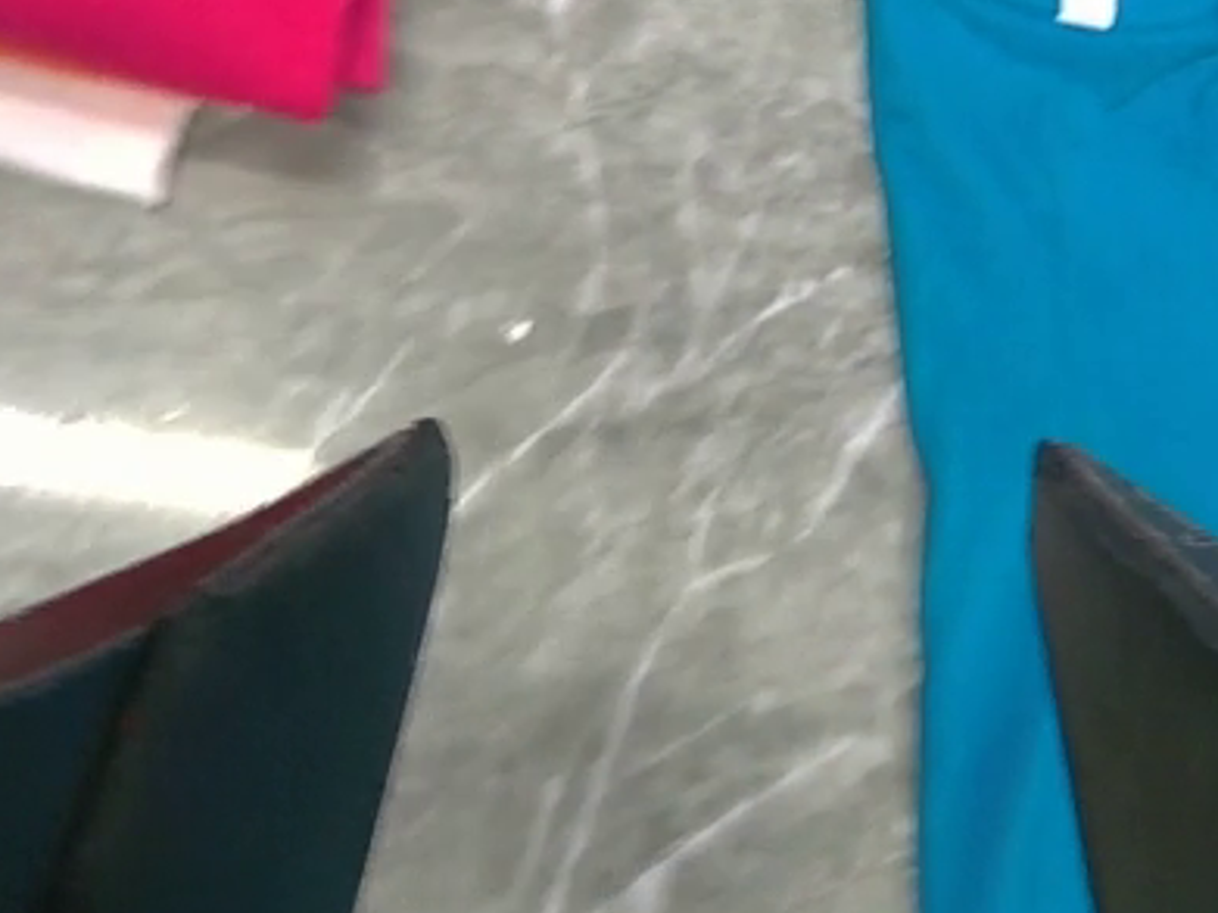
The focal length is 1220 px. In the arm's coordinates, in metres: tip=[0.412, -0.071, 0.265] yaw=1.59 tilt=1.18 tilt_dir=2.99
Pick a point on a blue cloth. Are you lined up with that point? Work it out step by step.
Blue cloth: at (1110, 200)
Going straight down, the gripper lands at: (445, 572)
Offset right in the picture ≈ 0.244 m
Offset up in the picture ≈ 0.153 m
Picture right, in the arm's axes = (cos(yaw), sin(yaw)) = (cos(1.59), sin(1.59)) = (-0.019, 1.000)
Picture up, in the arm's axes = (-sin(yaw), cos(yaw)) = (-1.000, -0.019)
Move = offset right · picture right + offset up · picture up = 0.244 · (-0.019, 1.000) + 0.153 · (-1.000, -0.019) = (-0.158, 0.241) m
Target = tip + move = (0.412, -0.071) + (-0.158, 0.241) = (0.254, 0.170) m
Length of the move = √((-0.158)² + 0.241²) = 0.288 m
Lined up (within 0.02 m)? 0.288 ≥ 0.02, so no
